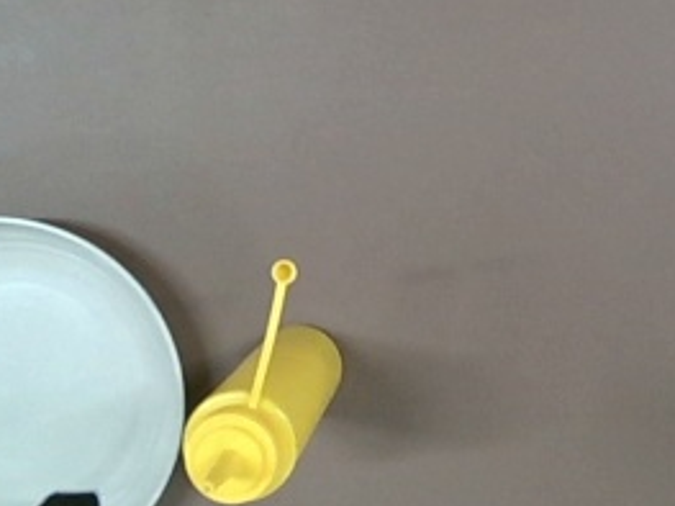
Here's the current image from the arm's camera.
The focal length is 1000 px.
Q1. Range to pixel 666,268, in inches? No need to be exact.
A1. 21 in

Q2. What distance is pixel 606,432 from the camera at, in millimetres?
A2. 543 mm

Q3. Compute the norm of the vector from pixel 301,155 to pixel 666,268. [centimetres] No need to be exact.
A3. 21 cm

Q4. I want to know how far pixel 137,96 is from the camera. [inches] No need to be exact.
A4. 22 in

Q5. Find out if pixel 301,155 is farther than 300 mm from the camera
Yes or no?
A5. yes

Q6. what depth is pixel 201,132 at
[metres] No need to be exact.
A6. 0.55 m

